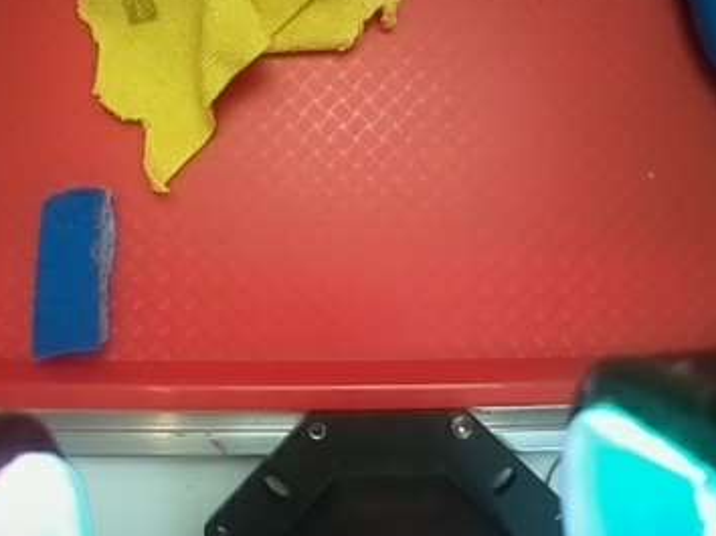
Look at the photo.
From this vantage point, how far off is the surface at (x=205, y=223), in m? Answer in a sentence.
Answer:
I'd estimate 0.306 m.
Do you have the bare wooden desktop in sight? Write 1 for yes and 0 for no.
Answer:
0
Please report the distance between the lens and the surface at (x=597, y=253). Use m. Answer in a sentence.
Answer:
The camera is 0.316 m from the surface at (x=597, y=253).
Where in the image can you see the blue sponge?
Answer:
(x=75, y=274)
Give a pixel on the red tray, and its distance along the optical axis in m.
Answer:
(x=526, y=235), 0.314 m
